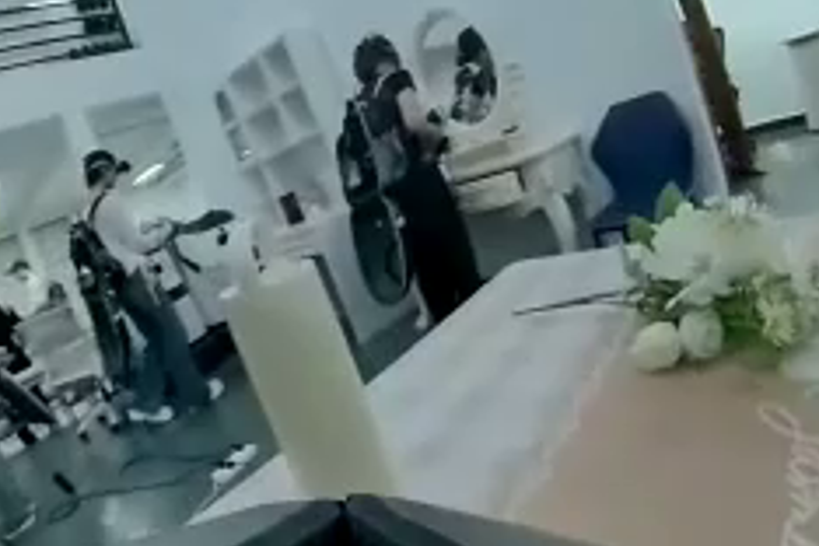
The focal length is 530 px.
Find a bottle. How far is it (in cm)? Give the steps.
Pixel: (313, 372)
Edge pixels: (263, 406), (356, 367)
Apparent span = √((356 - 263)² + (406 - 367)²) = 101 px
Physical span ≈ 5.9 cm
Distance = focal length · physical span / apparent span = 530 · 5.9 / 101 = 31.0 cm
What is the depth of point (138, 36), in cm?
432.0
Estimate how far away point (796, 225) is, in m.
0.467
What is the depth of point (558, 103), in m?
2.341
